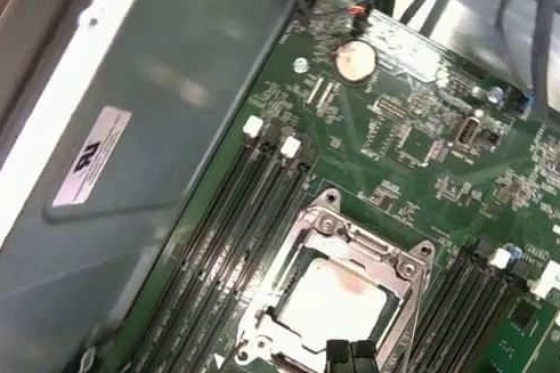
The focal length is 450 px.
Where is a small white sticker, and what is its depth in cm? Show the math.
Pixel: (91, 159)
Edge pixels: (67, 204), (118, 109)
Apparent size = √((118 − 67)² + (204 − 109)²) = 108 px
Real size ≈ 3.0 cm
Depth = focal length × real size ÷ apparent size = 450 × 3.0 ÷ 108 = 12.5 cm
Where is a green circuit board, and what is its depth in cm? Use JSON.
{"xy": [543, 193], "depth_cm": 23.3}
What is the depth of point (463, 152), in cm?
23.3
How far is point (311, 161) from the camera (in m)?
0.21
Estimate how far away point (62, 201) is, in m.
0.12
